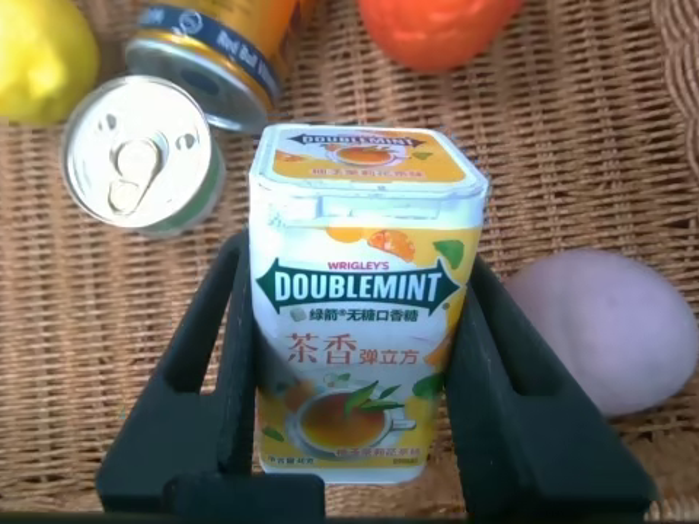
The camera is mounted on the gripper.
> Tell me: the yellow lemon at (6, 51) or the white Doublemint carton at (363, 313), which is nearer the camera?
The white Doublemint carton.
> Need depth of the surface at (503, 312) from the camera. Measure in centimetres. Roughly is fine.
11 centimeters.
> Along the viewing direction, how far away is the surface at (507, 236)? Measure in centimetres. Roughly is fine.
23 centimeters.
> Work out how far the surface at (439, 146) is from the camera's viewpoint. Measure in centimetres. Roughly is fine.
11 centimeters.
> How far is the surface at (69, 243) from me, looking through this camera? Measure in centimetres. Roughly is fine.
23 centimeters.
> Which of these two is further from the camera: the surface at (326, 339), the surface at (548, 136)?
The surface at (548, 136).
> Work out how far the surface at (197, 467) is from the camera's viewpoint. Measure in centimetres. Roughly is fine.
7 centimeters.
